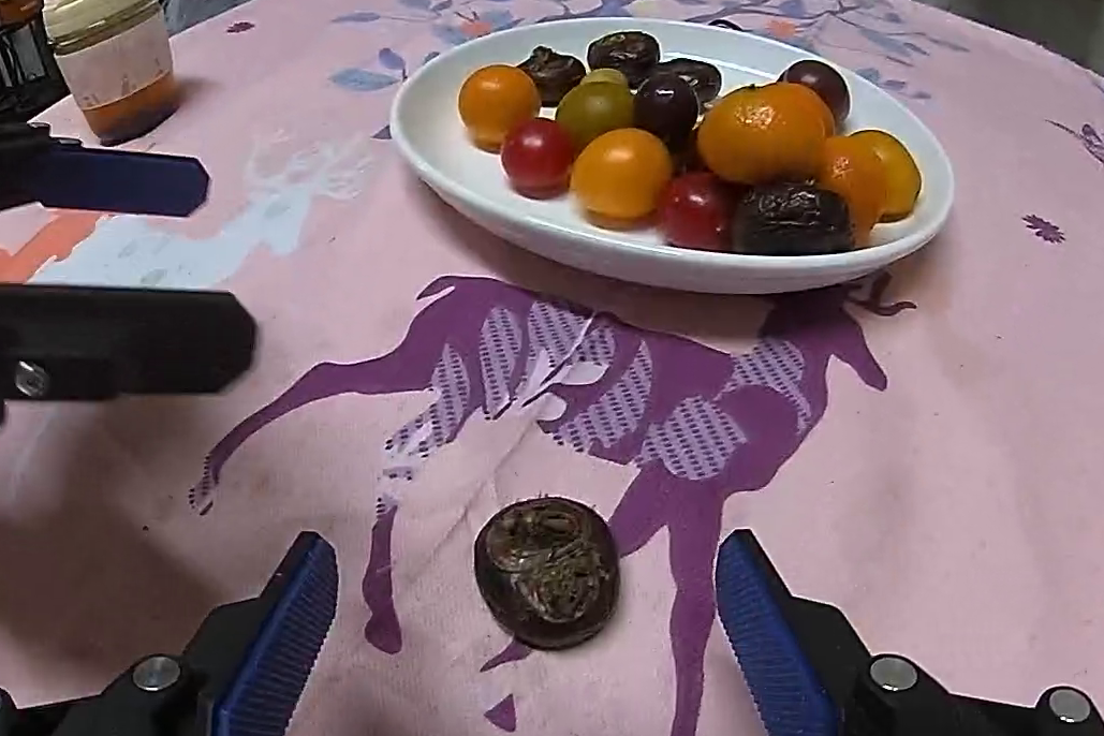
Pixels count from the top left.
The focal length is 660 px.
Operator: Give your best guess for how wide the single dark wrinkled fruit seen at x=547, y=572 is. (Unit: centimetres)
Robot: Probably around 3.3 centimetres.
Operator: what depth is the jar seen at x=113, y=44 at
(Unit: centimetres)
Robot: 31.3 centimetres from the camera.
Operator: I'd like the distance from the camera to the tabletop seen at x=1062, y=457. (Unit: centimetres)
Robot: The tabletop seen at x=1062, y=457 sits about 16.7 centimetres away.
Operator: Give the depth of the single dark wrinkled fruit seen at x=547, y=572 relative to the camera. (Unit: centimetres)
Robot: The single dark wrinkled fruit seen at x=547, y=572 sits about 14.4 centimetres away.
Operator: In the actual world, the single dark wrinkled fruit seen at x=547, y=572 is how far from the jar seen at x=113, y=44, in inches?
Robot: Best guess: 15.7 inches.
